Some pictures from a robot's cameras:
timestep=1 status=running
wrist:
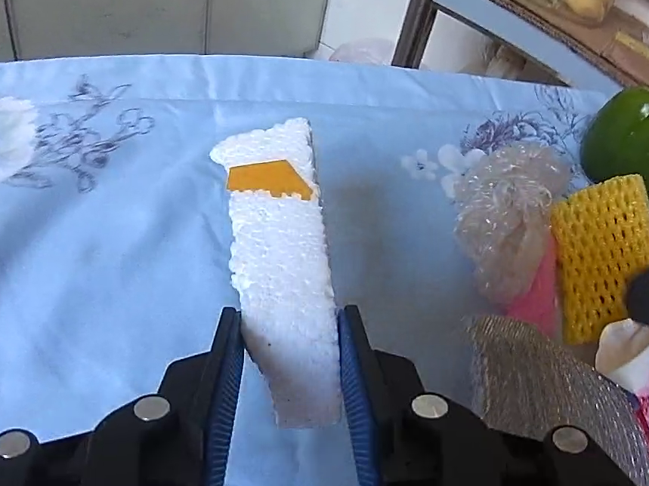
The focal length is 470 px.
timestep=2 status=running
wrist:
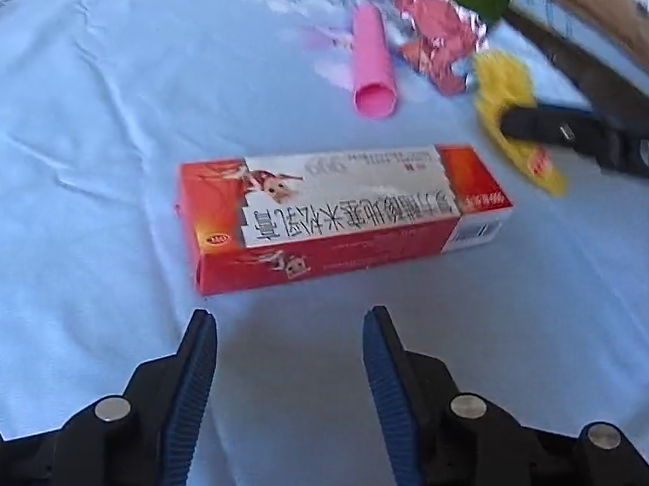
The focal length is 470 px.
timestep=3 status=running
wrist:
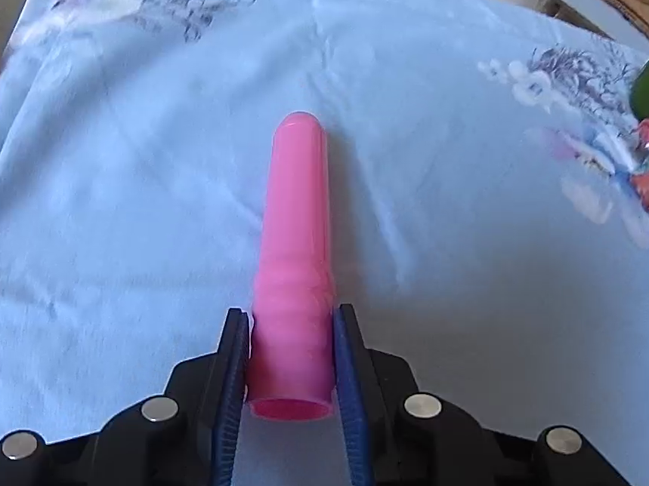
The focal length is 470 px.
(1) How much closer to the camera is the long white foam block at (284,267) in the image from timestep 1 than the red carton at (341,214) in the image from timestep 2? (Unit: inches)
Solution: 1.4
